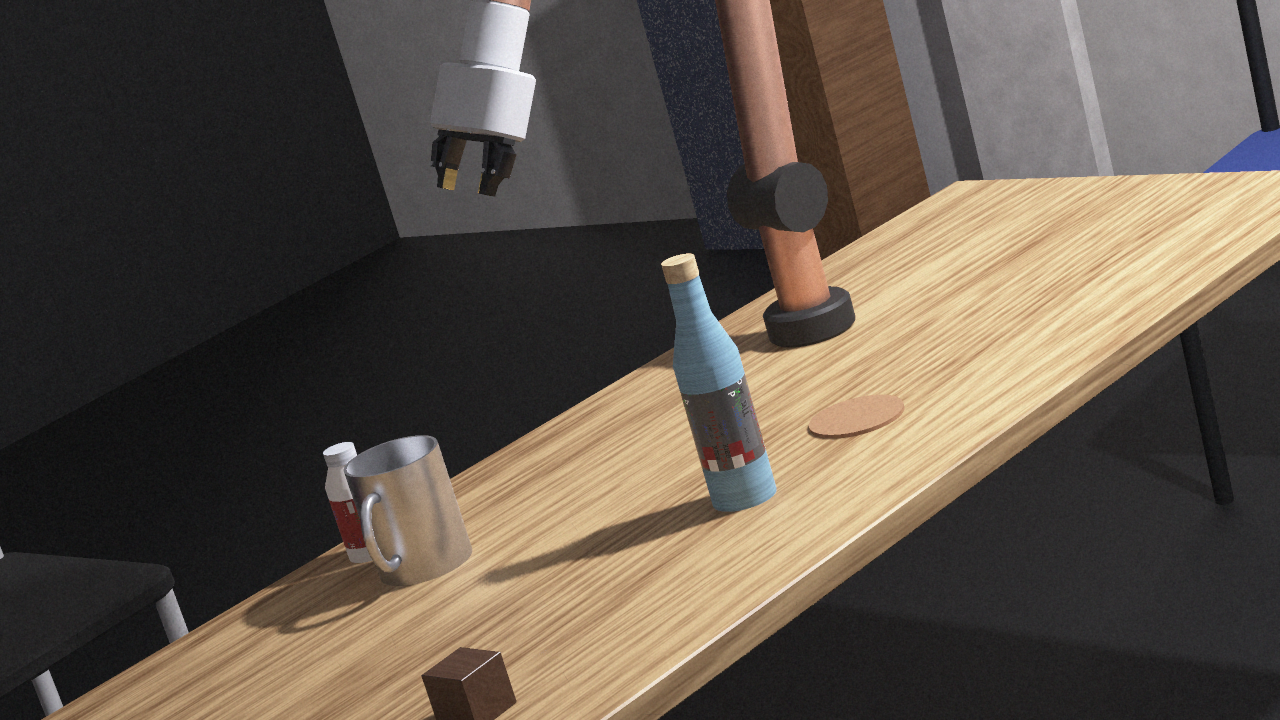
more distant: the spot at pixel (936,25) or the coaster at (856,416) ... spot at pixel (936,25)
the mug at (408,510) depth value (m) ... 2.0
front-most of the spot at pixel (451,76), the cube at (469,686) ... cube at (469,686)
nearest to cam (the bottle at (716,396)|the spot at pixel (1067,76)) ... bottle at (716,396)
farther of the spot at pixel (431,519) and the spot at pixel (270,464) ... spot at pixel (270,464)
